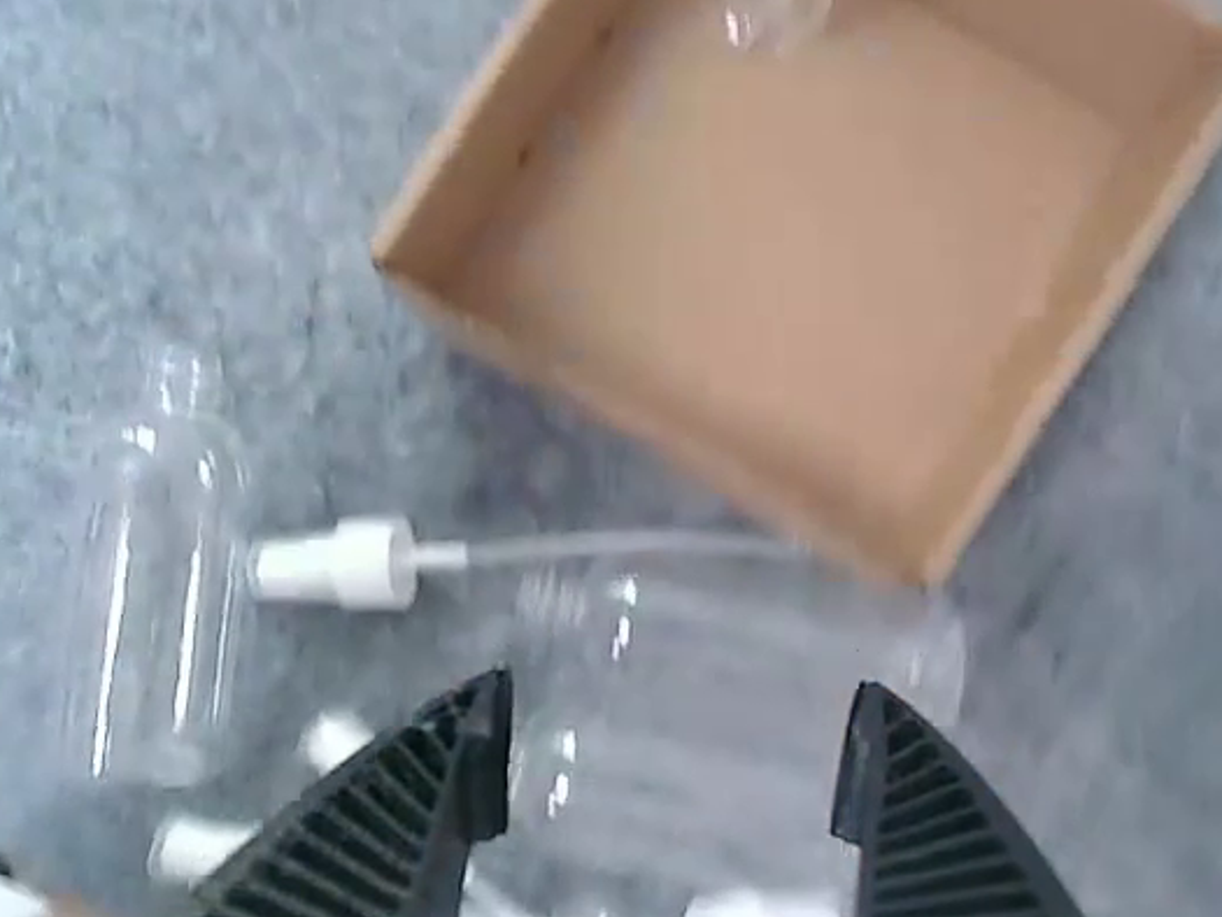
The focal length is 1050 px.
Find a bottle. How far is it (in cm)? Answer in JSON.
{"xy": [161, 557], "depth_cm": 30.9}
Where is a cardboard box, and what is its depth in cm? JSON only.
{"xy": [827, 266], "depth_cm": 29.6}
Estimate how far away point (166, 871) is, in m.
0.305
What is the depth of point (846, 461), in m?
0.298
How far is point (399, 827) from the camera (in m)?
0.108
